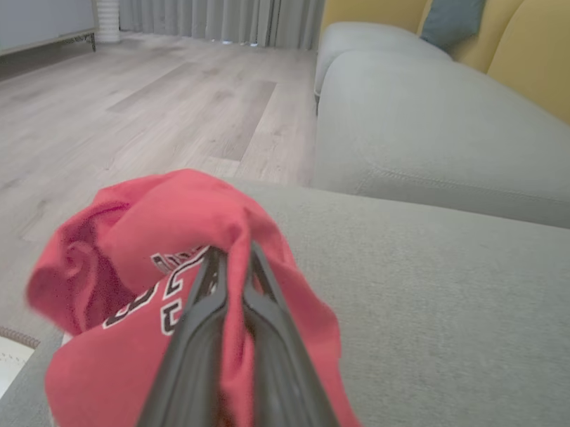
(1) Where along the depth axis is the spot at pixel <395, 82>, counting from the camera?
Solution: About 96.3 centimetres
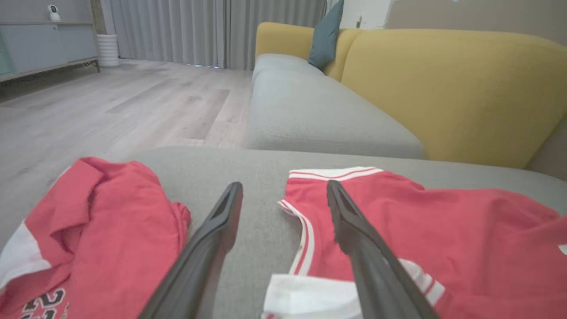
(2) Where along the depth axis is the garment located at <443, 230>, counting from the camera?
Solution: About 26.7 centimetres
